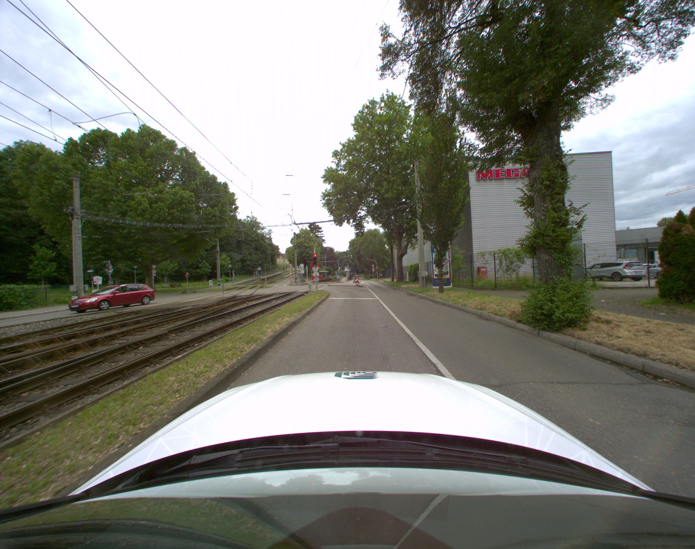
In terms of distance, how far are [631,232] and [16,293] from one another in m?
92.6

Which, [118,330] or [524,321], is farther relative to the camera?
[118,330]

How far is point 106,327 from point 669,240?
18947mm

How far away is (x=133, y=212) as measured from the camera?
29.6 meters

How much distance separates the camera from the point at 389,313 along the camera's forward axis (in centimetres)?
1007

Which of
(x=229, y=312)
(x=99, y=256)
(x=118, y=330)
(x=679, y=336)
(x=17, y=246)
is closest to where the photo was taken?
(x=679, y=336)

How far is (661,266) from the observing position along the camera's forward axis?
8473 mm

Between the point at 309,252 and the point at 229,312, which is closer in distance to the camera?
the point at 229,312

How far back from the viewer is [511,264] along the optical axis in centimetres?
1721

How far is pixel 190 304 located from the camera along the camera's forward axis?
16037mm

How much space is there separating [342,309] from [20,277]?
56.7 m

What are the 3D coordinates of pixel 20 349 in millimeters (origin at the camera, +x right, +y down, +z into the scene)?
(-8570, 1951, 6720)

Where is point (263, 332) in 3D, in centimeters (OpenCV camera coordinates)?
(-217, 142, 633)

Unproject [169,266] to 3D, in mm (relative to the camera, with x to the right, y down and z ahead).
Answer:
(-36319, -1303, 51567)

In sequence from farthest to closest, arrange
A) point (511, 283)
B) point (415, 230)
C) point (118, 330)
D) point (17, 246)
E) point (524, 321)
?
point (17, 246)
point (415, 230)
point (511, 283)
point (118, 330)
point (524, 321)

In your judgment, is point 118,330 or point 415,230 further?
point 415,230

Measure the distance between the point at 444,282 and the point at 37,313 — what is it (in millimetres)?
25971

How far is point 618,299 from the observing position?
10851mm

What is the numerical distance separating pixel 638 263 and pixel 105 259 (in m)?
50.2

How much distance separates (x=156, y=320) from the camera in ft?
37.8

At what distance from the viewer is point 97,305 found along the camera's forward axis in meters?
15.4

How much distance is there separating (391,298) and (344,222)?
12649 millimetres

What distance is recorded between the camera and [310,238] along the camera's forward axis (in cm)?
7368
